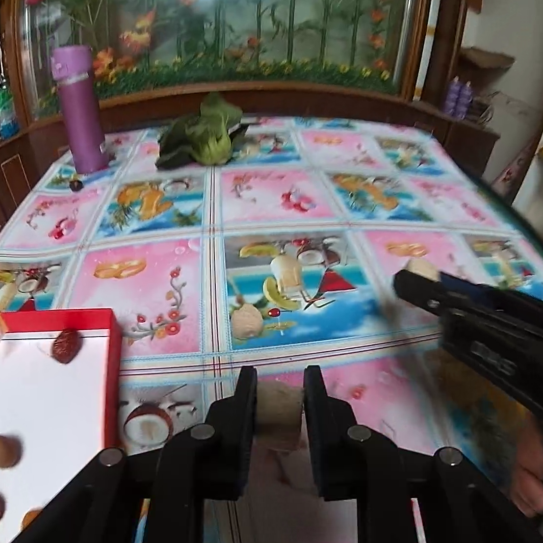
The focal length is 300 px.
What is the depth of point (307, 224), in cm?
30.9
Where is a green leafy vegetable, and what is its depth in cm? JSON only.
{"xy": [200, 139], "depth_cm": 35.4}
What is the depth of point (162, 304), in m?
0.229
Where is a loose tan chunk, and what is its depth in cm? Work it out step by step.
Pixel: (245, 321)
Edge pixels: (245, 303), (248, 338)
Size in pixels = sqrt((248 - 245)^2 + (338 - 303)^2) = 35 px
Real size ≈ 2.6 cm
Depth = focal length * real size / size in pixels = 300 * 2.6 / 35 = 22.3 cm
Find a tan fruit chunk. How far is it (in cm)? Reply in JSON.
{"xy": [277, 410], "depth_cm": 10.5}
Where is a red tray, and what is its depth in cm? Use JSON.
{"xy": [115, 369], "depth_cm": 17.7}
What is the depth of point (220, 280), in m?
0.250
